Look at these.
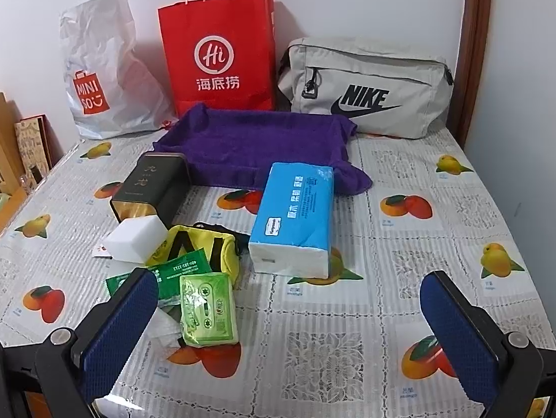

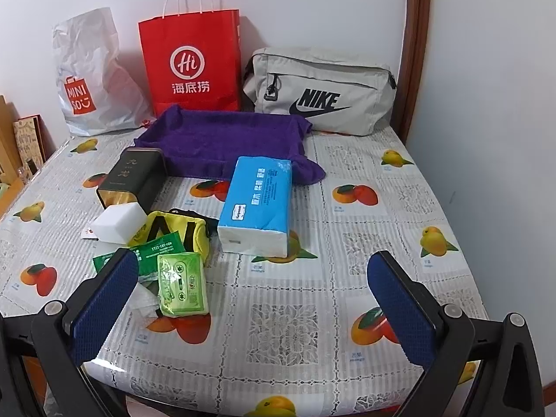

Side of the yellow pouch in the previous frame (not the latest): left.
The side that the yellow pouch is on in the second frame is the left.
